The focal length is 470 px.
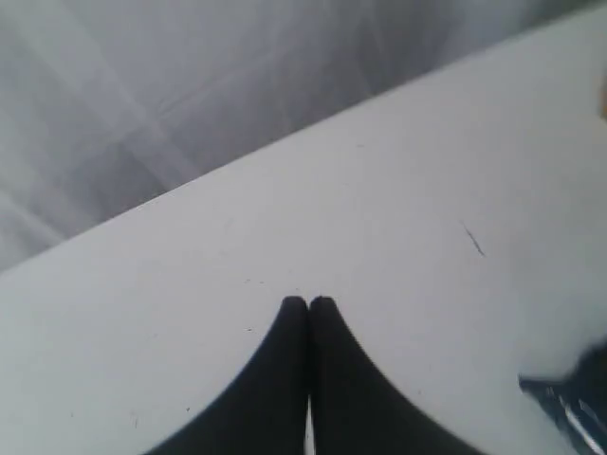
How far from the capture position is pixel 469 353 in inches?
13.39

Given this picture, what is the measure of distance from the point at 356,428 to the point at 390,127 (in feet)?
1.66

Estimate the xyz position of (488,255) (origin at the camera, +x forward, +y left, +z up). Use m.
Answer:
(0.385, -0.153, -0.040)

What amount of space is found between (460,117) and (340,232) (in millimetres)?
186

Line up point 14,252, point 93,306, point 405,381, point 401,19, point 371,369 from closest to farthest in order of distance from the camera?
1. point 371,369
2. point 405,381
3. point 93,306
4. point 401,19
5. point 14,252

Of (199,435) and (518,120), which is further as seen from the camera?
(518,120)

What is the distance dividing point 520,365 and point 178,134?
0.53 m

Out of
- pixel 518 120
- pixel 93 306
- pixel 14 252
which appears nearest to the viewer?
pixel 518 120

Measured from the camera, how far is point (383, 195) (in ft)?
1.57

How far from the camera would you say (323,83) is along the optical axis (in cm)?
67.4

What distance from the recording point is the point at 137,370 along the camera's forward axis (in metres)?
0.47

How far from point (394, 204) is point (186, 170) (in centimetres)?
37.7

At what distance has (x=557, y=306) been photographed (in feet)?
1.10

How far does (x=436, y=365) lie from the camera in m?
0.34

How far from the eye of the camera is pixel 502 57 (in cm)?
54.9

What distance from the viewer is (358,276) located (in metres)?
0.42

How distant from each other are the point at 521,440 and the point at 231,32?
1.740ft

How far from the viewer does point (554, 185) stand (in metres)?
0.41

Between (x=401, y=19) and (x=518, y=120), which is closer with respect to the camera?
(x=518, y=120)

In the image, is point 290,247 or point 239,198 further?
point 239,198

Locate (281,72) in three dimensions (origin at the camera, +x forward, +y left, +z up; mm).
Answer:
(650, 30, 186)

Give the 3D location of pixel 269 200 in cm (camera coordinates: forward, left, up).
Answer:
(54.9, 3.9, 0.7)

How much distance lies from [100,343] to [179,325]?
106 mm
